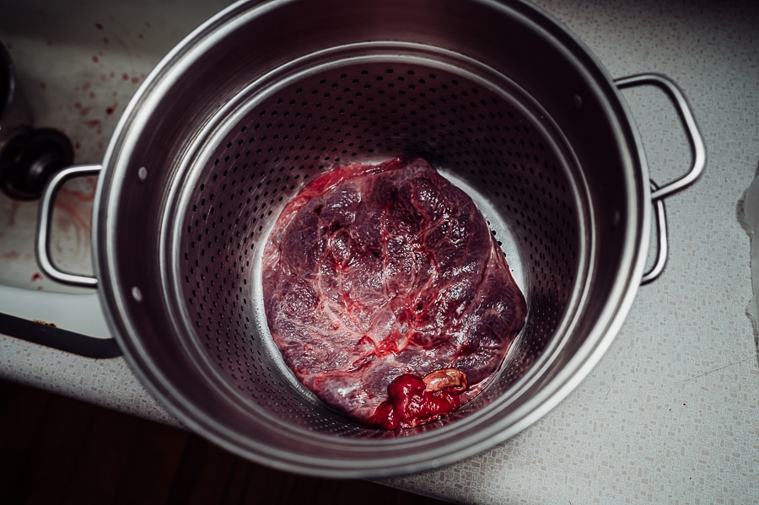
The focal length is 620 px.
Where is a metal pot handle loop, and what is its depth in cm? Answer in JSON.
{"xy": [686, 122], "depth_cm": 32.4}
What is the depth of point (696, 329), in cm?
39.1
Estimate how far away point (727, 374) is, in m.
0.384
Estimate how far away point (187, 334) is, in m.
0.328
